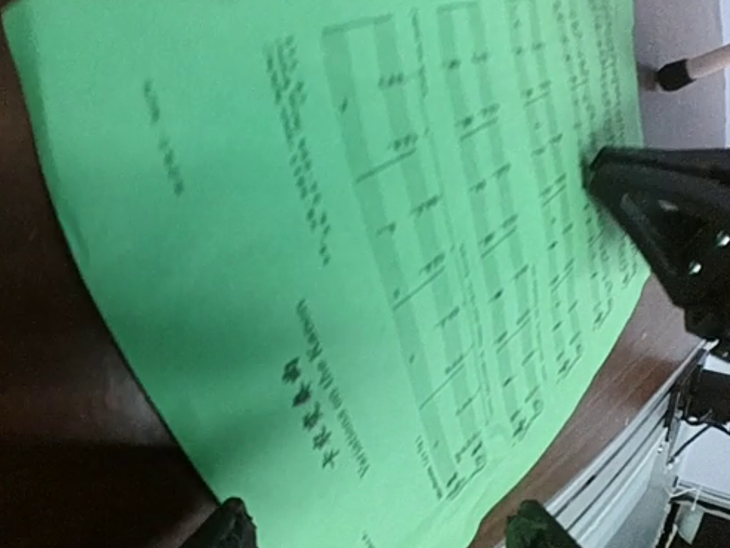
Where along the depth axis is the surface at (627,202), counting from the camera? Roughly is fine.
Answer:
20 centimetres
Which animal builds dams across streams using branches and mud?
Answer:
The beaver
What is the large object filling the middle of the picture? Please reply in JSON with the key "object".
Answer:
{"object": "sheet of green paper with printed music"}
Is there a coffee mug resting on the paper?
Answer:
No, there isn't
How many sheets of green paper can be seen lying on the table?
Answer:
One
